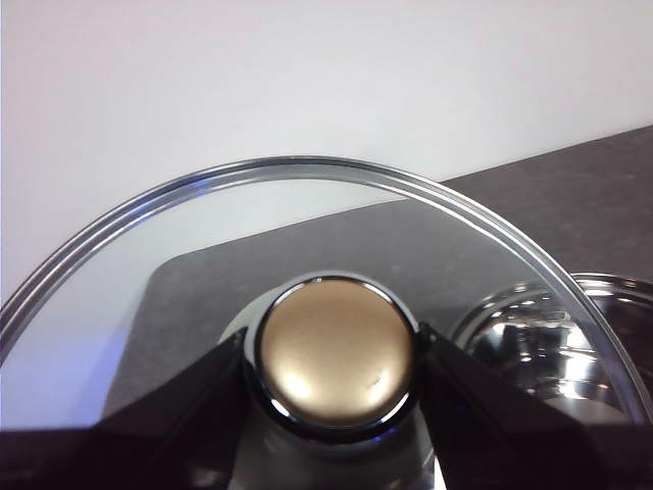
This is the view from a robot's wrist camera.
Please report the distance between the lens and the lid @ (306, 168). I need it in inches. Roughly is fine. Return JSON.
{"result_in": 7}
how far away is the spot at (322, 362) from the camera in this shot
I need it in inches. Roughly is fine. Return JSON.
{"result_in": 4}
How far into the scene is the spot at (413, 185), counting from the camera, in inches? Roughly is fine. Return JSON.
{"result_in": 7}
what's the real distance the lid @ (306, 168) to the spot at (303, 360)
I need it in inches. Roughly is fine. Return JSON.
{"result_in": 4}
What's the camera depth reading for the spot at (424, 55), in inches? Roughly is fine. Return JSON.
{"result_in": 29}
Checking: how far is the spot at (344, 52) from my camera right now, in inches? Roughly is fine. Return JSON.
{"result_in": 28}
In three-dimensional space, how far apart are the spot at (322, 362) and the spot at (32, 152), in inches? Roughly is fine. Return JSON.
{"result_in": 32}
